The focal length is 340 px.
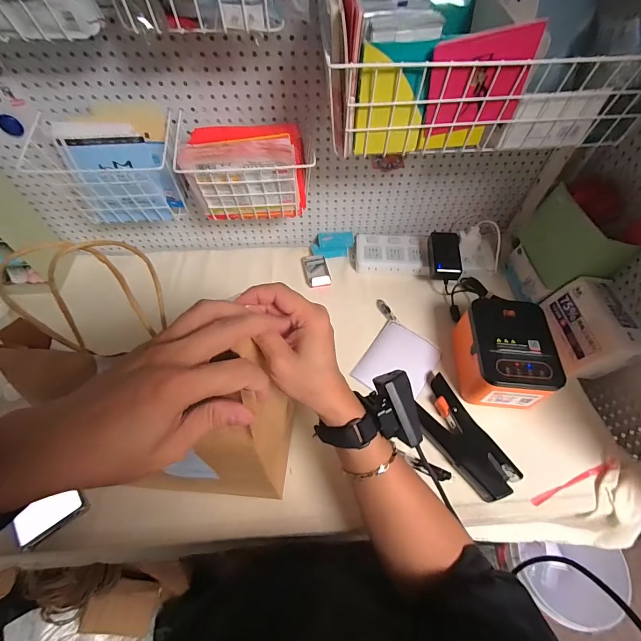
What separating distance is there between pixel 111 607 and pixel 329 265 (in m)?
1.223

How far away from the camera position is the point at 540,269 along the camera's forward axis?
0.583 meters

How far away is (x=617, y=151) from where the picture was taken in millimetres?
528

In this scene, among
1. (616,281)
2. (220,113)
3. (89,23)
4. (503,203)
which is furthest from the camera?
(503,203)

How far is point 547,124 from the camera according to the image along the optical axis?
15.43 inches

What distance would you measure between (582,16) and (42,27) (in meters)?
0.563

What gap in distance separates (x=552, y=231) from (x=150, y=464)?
2.108 feet

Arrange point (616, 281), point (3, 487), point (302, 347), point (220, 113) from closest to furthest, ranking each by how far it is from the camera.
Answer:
1. point (3, 487)
2. point (302, 347)
3. point (220, 113)
4. point (616, 281)

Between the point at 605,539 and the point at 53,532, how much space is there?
0.730 metres

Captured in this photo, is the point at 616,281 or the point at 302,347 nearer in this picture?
the point at 302,347

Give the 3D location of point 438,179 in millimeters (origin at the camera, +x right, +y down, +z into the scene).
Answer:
(207, -248, 595)

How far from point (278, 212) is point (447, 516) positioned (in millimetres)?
461

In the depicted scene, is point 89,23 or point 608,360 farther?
point 608,360

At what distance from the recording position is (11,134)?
0.481 metres

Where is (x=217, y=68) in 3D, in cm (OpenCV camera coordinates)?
(-13.2, -32.3, 43.5)

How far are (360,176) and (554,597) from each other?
5.017 ft

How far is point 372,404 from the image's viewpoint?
32.4 cm

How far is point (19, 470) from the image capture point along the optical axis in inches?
7.25

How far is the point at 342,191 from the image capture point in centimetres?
60.4

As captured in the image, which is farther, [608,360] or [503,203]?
[503,203]

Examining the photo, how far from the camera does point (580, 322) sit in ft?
1.721

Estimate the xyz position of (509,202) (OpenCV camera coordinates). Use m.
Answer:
(0.364, -0.226, 0.652)

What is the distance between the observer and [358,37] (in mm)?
309
